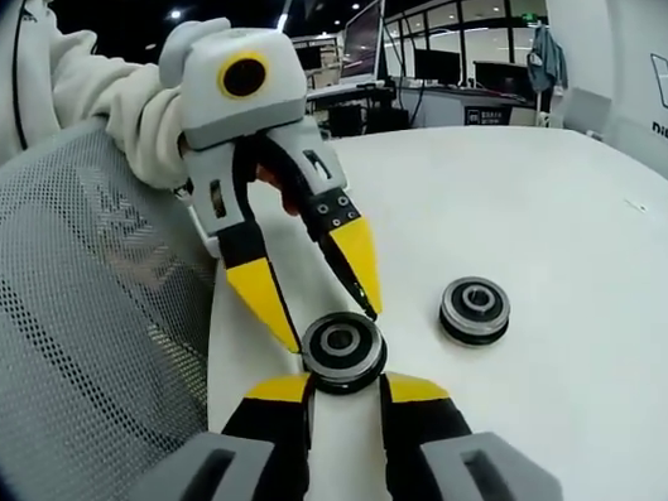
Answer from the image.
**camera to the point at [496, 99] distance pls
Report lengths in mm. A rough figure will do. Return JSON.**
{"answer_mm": 1544}

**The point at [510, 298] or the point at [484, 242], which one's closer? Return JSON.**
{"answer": "point at [510, 298]"}

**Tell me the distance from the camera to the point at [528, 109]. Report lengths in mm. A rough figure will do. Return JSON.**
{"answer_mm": 1561}

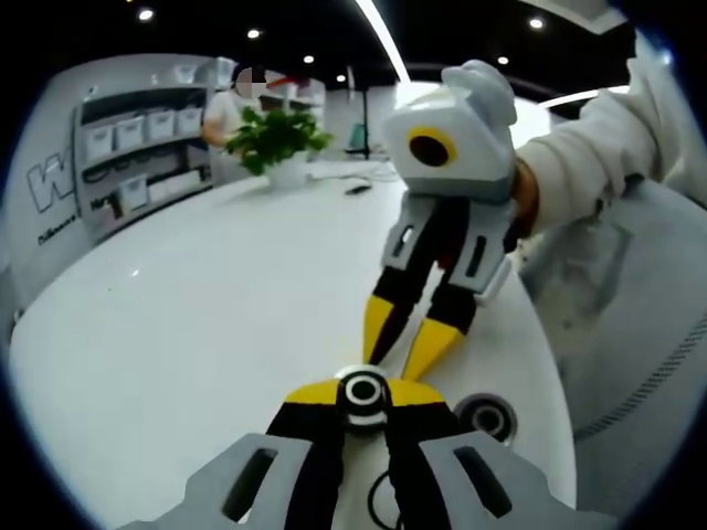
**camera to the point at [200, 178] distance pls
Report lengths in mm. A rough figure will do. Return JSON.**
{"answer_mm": 2046}

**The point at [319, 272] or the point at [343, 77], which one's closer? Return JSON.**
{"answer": "point at [319, 272]"}

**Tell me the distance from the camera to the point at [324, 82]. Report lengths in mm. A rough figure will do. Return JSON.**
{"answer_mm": 3832}

